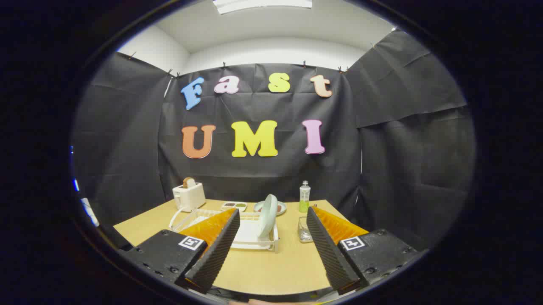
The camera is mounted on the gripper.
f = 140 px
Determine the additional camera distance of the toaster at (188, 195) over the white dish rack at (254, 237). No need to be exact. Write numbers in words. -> Eighteen centimetres
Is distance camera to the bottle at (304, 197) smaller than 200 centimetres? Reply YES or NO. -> YES
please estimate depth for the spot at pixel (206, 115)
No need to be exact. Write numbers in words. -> Ninety-eight centimetres
